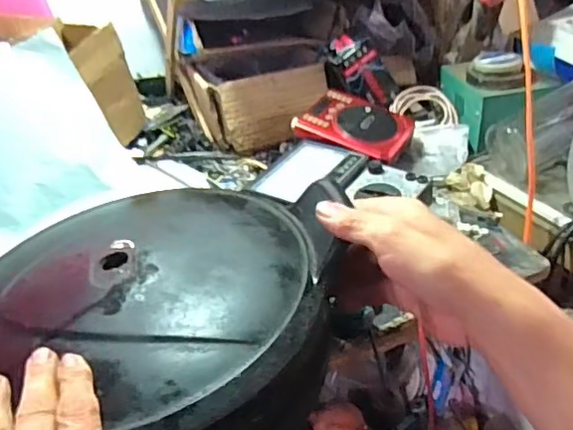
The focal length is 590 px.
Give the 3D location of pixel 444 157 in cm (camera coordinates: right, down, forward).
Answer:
(17.9, -6.4, 66.7)

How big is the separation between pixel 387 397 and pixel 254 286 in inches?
12.37

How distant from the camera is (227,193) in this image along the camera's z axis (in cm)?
49.6

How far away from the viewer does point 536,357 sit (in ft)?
1.029

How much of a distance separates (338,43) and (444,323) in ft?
1.517

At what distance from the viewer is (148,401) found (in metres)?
0.324

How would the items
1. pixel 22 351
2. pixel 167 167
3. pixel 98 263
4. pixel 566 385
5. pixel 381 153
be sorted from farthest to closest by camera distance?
pixel 167 167, pixel 381 153, pixel 98 263, pixel 22 351, pixel 566 385

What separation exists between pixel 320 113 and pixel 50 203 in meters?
0.317

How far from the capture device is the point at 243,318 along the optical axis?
0.364 metres

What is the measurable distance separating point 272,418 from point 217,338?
0.058m

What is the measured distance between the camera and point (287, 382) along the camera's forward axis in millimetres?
356

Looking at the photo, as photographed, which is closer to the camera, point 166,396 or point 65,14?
point 166,396

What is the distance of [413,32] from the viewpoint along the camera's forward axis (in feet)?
2.733

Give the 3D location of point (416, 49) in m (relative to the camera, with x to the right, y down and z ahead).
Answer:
(0.182, -0.229, 0.834)

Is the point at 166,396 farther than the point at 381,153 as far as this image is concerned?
No

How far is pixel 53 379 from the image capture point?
327 mm

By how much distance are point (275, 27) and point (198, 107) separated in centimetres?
23.5

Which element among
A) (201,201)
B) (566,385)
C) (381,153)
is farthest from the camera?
(381,153)

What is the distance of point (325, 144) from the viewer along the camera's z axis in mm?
655

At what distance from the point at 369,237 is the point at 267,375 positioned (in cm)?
10.3

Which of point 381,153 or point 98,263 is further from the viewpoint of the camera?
point 381,153

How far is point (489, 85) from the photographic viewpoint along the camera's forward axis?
69.7 centimetres

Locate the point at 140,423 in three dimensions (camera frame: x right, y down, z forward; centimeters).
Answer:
(-7.7, 11.1, 31.3)
